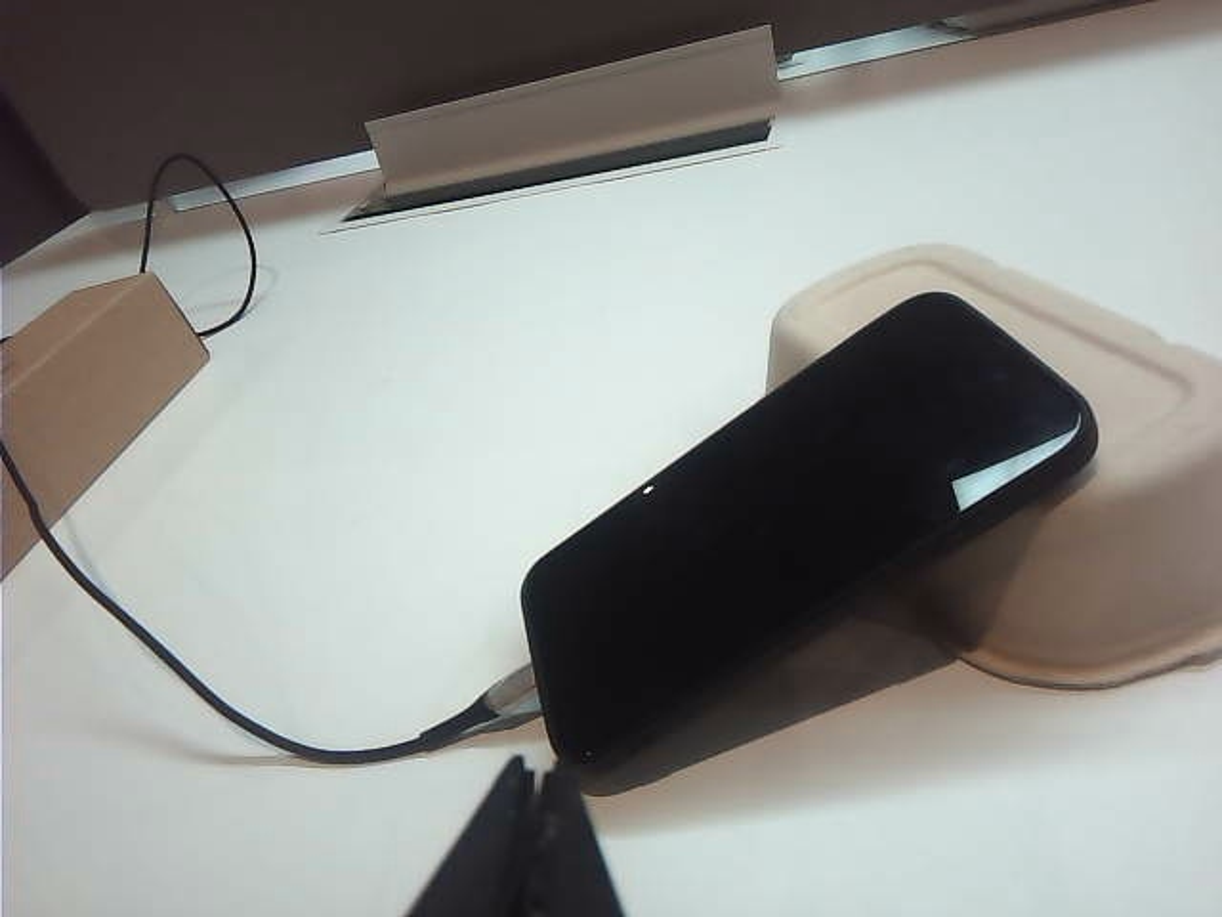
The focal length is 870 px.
Q1. Which side of centre would the cardboard box at x=111, y=352 appear on in a copy of this photo wrongly mirrored left-to-right twice, right or left?
A1. left

Q2. If only the left half of the picture were blacked out, would the phone be mostly blacked out too?
A2. no

